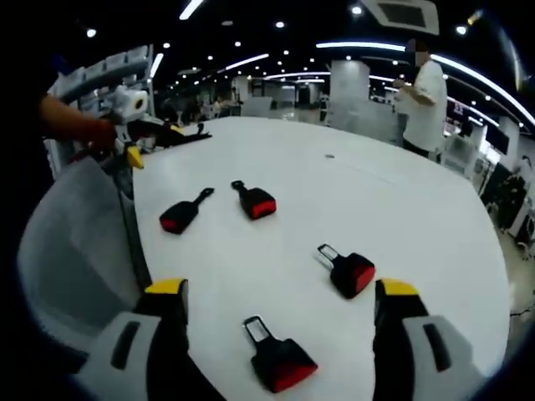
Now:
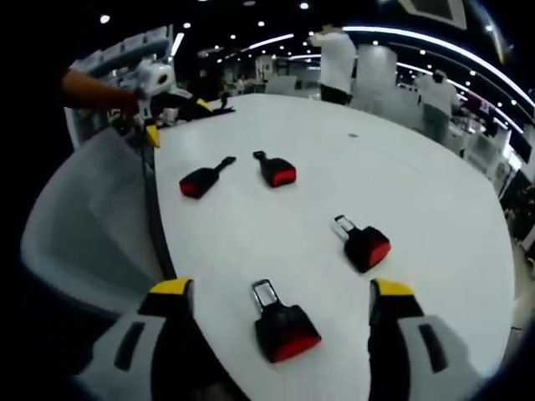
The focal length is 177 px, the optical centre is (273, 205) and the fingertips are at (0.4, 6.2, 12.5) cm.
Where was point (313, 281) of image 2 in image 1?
[302, 312]
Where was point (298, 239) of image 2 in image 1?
[283, 272]
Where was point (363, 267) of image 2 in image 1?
[350, 294]
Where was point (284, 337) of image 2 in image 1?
[282, 369]
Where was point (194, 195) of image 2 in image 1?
[175, 230]
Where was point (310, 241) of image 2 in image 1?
[295, 272]
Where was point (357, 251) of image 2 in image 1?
[343, 278]
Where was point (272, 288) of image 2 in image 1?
[263, 324]
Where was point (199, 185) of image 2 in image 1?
[179, 221]
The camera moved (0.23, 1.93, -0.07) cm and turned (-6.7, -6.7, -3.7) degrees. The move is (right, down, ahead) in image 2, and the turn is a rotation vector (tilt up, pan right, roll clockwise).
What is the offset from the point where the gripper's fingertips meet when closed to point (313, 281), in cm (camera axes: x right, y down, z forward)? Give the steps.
Match in image 1: (302, 312)
Lens distortion: too large to triangulate
Depth ≈ 18.7 cm
Right of the camera ≈ 4.6 cm
Down from the camera ≈ 8.7 cm
Offset = (right, down, depth) - fingertips = (4.6, 8.7, 18.7) - (0.4, 6.2, 12.5) = (4.2, 2.5, 6.2) cm
Between the fingers? no
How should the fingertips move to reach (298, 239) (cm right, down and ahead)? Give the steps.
Match in image 1: (283, 272)
Lens distortion: too large to triangulate
Depth ≈ 23.3 cm
Right of the camera = (x - centre x) * depth / focal length = (298 - 273) * 23.3 / 177 = 3.3 cm
Down from the camera = (y - centre y) * depth / focal length = (239 - 205) * 23.3 / 177 = 4.5 cm
Offset = (right, down, depth) - fingertips = (3.3, 4.5, 23.3) - (0.4, 6.2, 12.5) = (2.9, -1.7, 10.8) cm
Between the fingers? no
